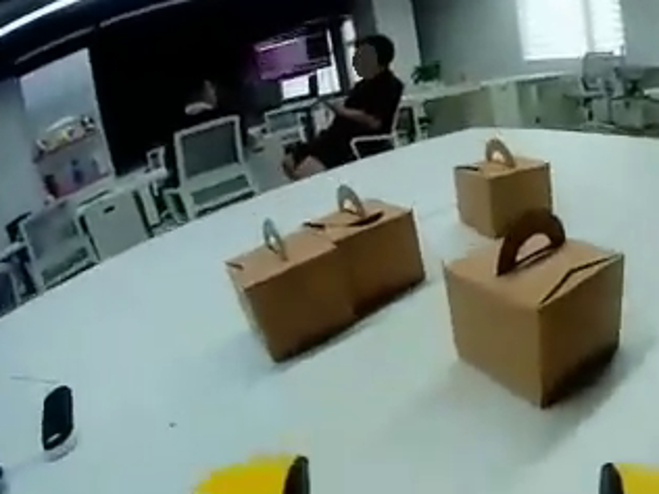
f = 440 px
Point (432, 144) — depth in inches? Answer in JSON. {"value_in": 49.4}
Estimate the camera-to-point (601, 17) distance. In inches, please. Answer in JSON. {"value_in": 151.8}
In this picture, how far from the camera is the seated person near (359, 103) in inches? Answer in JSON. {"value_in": 103.1}
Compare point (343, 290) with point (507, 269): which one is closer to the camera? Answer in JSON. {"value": "point (507, 269)"}
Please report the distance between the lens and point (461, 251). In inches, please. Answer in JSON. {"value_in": 20.6}
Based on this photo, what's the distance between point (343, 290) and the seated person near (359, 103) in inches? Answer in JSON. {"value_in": 93.8}
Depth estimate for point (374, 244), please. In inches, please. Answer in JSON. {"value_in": 17.6}
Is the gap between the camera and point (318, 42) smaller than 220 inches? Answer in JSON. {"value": true}
